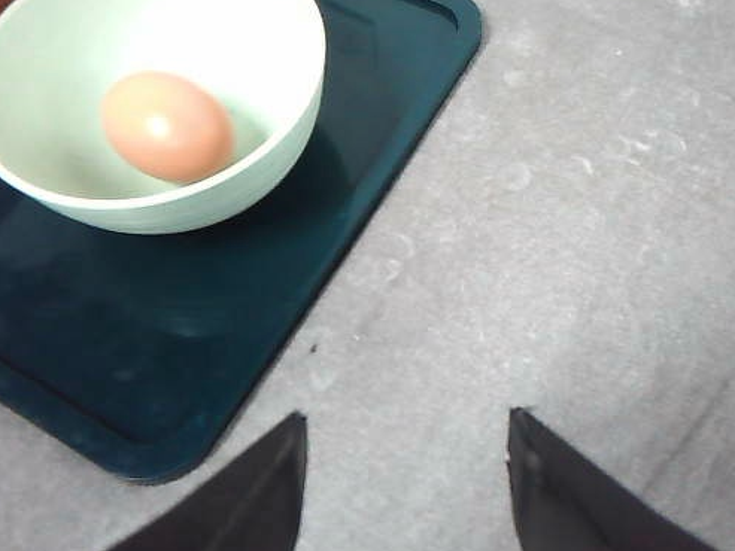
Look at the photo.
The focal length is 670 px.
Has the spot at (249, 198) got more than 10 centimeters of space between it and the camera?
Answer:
Yep
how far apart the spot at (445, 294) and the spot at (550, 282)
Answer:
4.4 centimeters
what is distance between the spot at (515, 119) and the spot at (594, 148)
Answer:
3.8 centimeters
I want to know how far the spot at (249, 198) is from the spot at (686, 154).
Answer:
19.2 centimeters
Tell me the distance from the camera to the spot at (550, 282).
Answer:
27.1 centimeters
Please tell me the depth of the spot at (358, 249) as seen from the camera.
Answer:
28.5 centimeters
